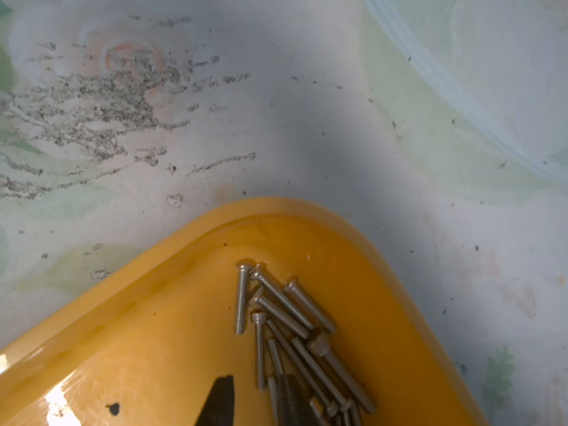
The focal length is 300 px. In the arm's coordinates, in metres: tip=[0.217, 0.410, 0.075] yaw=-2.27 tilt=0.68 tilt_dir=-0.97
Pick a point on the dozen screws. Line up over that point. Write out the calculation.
Dozen screws: at (297, 347)
Going straight down, the gripper lands at: (225, 347)
Offset right in the picture: about 0.038 m
Offset up in the picture: about 0.000 m
Picture right, in the arm's axes = (cos(yaw), sin(yaw)) = (cos(-2.27), sin(-2.27)) = (-0.644, -0.765)
Picture up, in the arm's axes = (-sin(yaw), cos(yaw)) = (0.765, -0.644)
Move = offset right * picture right + offset up * picture up = 0.038 * (-0.644, -0.765) + 0.000 * (0.765, -0.644) = (-0.024, -0.029) m
Target = tip + move = (0.217, 0.410) + (-0.024, -0.029) = (0.193, 0.381) m
Distance to move = sqrt((-0.024)^2 + (-0.029)^2) = 0.038 m
Already lined up (within 0.02 m)? 0.038 >= 0.02, so no
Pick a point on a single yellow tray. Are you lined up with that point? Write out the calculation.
Single yellow tray: at (141, 356)
Going straight down, the gripper lands at: (225, 347)
Offset right in the picture: about -0.041 m
Offset up in the picture: about -0.003 m
Picture right, in the arm's axes = (cos(yaw), sin(yaw)) = (cos(-2.27), sin(-2.27)) = (-0.644, -0.765)
Picture up, in the arm's axes = (-sin(yaw), cos(yaw)) = (0.765, -0.644)
Move = offset right * picture right + offset up * picture up = -0.041 * (-0.644, -0.765) + (-0.003) * (0.765, -0.644) = (0.024, 0.033) m
Target = tip + move = (0.217, 0.410) + (0.024, 0.033) = (0.241, 0.443) m
Distance to move = sqrt(0.024^2 + 0.033^2) = 0.041 m
Lined up (within 0.02 m)? 0.041 >= 0.02, so no
